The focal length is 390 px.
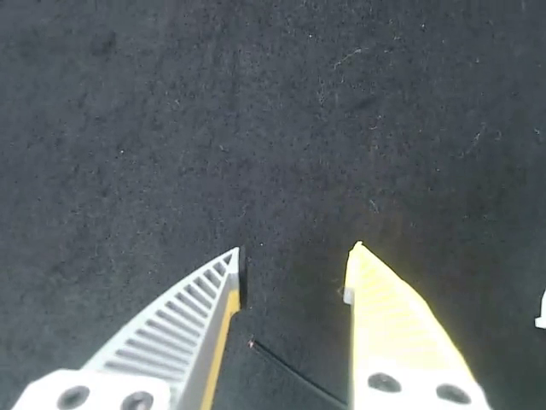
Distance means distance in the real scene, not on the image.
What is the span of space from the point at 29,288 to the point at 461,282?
0.187m

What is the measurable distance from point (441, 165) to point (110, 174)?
5.92 inches

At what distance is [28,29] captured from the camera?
7.26 inches

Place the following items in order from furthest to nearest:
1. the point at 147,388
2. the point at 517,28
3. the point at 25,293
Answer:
the point at 517,28, the point at 25,293, the point at 147,388

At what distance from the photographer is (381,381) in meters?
0.076

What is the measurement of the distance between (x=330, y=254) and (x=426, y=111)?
0.266ft

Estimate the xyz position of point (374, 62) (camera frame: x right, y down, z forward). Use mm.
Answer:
(52, -65, 185)

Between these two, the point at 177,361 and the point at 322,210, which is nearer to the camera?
the point at 177,361

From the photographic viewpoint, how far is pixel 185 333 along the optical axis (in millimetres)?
91

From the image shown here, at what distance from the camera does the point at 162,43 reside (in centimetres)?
18.5

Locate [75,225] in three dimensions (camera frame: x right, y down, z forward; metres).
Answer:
(-0.083, 0.011, 0.171)

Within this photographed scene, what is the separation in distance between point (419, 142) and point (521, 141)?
1.90 inches

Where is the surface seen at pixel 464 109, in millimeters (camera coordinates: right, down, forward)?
(94, -42, 183)

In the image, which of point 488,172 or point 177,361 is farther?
point 488,172

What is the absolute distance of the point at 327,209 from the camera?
17.4 cm

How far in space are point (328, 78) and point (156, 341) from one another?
14.2 cm

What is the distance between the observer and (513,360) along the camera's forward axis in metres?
0.166

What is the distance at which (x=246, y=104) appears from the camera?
0.181 m

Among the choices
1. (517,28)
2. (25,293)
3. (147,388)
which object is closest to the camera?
(147,388)

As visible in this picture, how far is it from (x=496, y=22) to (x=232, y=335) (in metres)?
0.194

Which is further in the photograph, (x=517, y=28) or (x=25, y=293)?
(x=517, y=28)

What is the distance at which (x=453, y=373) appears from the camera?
0.076m

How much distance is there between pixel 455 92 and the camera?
18.4cm
